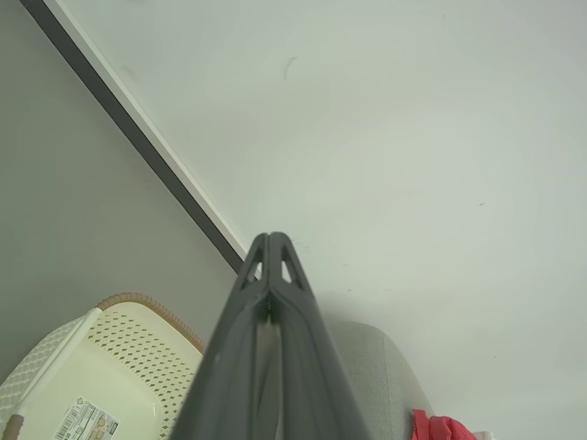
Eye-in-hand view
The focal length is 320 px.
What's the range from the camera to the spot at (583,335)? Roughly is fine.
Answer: 857 mm
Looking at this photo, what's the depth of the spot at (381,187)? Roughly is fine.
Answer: 651 mm
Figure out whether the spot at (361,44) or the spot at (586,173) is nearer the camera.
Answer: The spot at (361,44)
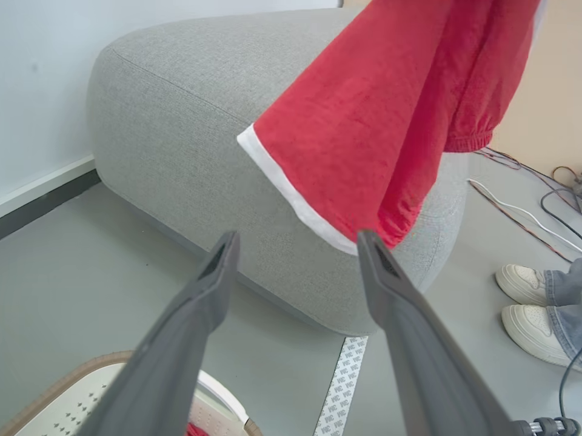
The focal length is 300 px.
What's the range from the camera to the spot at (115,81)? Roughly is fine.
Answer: 398 mm
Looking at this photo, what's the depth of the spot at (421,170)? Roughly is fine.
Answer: 271 mm
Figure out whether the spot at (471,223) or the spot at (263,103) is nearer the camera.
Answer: The spot at (263,103)
